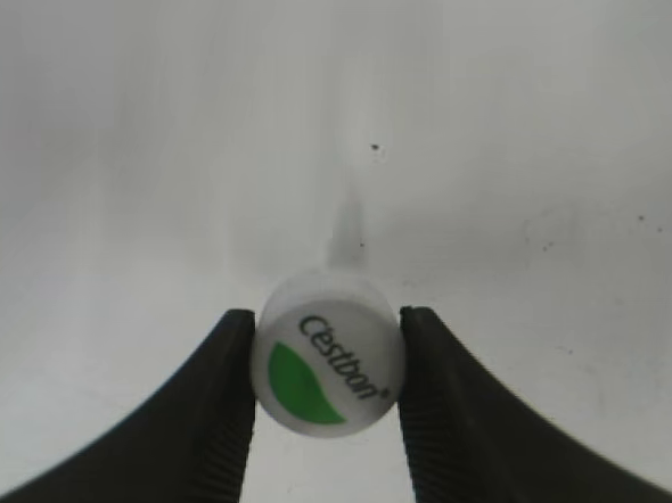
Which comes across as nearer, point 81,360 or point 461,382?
point 461,382

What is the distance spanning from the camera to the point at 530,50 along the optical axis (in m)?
0.121

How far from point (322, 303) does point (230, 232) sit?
0.117 feet

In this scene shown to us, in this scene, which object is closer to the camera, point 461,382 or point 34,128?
point 461,382

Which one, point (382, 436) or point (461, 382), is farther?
point (382, 436)

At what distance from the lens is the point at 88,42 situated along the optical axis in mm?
121

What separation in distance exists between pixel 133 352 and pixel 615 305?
112 millimetres

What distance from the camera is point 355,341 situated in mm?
104

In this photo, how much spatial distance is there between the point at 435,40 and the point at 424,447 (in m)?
0.083

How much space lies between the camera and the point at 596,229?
0.127 m

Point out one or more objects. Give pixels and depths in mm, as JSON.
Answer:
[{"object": "white cap", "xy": [327, 369], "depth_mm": 104}]

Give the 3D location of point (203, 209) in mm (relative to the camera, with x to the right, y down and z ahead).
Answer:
(-30, -9, 126)

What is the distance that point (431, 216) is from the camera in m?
0.126

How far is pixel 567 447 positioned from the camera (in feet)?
0.235

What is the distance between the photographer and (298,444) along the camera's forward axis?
13.6 cm

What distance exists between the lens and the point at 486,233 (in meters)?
0.127

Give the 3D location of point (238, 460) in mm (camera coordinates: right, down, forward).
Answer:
(-18, 38, 103)

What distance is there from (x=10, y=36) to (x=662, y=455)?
0.569 feet
